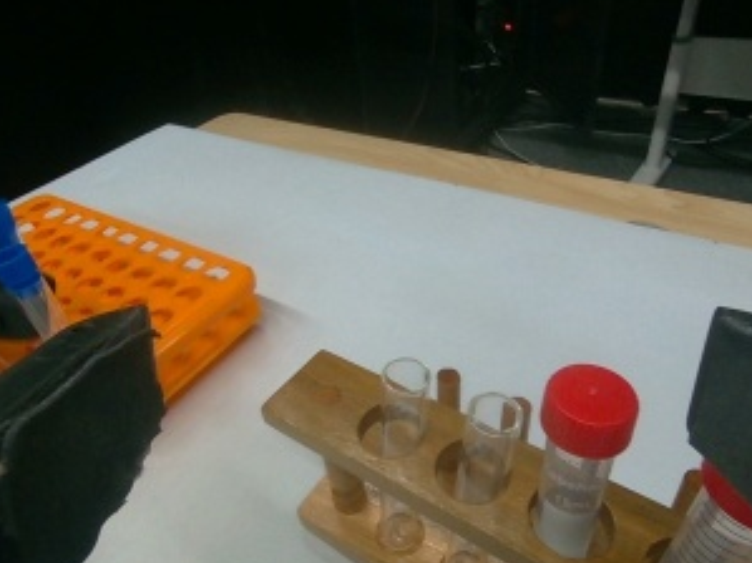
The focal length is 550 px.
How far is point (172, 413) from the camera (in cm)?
31.0
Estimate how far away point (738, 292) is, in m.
0.332
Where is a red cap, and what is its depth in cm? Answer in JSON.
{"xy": [592, 398], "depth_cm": 12.5}
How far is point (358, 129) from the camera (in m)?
1.690
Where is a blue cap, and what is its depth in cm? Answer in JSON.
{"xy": [13, 265], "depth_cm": 22.2}
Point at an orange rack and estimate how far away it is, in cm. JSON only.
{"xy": [116, 265], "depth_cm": 35.4}
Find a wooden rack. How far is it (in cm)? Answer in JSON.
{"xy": [325, 410], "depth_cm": 18.9}
